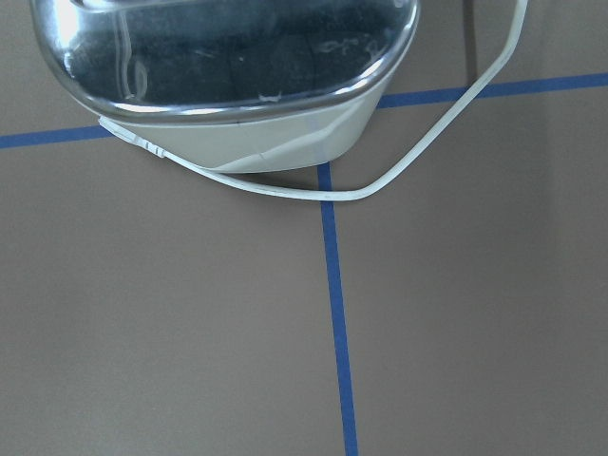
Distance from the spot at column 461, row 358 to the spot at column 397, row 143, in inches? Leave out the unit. 6.9
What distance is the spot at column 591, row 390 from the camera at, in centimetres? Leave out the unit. 34.2
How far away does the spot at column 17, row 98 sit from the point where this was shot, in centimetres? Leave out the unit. 35.3
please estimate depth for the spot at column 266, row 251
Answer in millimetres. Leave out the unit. 348
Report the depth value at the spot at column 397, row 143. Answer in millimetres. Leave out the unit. 344
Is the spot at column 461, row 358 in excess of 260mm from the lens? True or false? True
